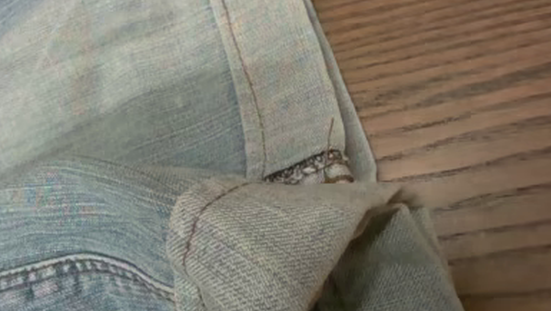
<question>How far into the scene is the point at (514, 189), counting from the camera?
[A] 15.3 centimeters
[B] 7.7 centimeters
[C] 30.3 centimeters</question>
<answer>A</answer>
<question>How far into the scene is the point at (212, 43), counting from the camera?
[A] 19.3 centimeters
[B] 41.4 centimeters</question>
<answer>A</answer>
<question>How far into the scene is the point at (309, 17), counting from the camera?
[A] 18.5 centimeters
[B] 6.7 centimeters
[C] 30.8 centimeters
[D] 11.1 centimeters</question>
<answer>A</answer>
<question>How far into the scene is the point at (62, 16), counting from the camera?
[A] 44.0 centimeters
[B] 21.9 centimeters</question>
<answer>B</answer>
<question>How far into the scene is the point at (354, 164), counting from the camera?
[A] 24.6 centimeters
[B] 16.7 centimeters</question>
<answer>B</answer>
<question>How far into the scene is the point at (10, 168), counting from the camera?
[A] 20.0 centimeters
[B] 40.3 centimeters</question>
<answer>A</answer>
